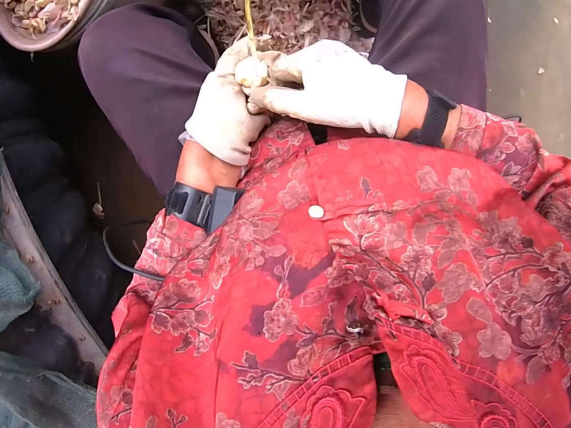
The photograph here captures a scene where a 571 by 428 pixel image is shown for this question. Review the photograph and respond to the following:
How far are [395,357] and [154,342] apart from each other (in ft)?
0.510

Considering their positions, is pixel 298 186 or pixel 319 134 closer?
pixel 298 186

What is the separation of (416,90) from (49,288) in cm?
55.1

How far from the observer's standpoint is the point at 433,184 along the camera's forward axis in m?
0.209

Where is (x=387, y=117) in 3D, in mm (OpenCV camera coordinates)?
(86, -79, 238)

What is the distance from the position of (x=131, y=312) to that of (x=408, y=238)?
0.240 m

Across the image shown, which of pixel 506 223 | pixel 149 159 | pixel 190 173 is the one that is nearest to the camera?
pixel 506 223

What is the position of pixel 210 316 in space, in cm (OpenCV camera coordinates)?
(-5.2, 7.4, 20.8)

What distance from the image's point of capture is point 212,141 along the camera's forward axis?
28.4 centimetres

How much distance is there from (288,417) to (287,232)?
0.395 ft

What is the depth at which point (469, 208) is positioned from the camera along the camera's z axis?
19.7 cm

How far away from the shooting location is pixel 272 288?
19.2 cm

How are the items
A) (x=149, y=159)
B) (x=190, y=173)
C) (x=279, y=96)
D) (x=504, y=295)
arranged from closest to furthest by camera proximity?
(x=504, y=295)
(x=279, y=96)
(x=190, y=173)
(x=149, y=159)

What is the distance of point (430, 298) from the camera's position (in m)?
0.163

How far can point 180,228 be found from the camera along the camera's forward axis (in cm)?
29.1

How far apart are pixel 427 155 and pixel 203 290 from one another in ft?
0.653

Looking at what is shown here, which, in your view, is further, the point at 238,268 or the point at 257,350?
the point at 238,268

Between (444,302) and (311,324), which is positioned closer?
(444,302)

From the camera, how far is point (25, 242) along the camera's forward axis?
0.330 m

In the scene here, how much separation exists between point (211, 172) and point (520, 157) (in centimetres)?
29.4

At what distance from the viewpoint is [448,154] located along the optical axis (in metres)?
0.213

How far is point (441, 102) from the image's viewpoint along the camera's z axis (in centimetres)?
22.1

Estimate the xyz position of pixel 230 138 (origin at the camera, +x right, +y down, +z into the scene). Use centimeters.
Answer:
(-5.3, -7.3, 29.0)
